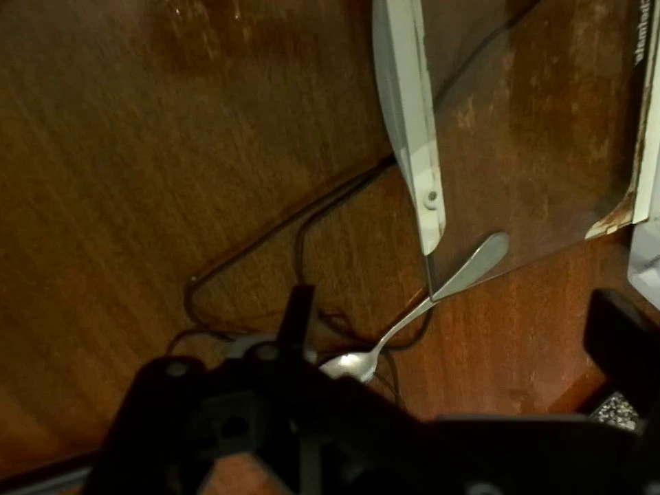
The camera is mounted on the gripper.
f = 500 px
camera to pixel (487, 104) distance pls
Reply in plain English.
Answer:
From the viewpoint of this photo, pixel (487, 104) is 12.5 inches away.
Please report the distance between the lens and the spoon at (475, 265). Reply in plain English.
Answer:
Along the camera's viewing axis, the spoon at (475, 265) is 15.2 inches out.
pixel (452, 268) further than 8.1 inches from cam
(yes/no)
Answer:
yes
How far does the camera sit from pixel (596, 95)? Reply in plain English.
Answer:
Pixel (596, 95) appears at a camera distance of 13.0 inches.
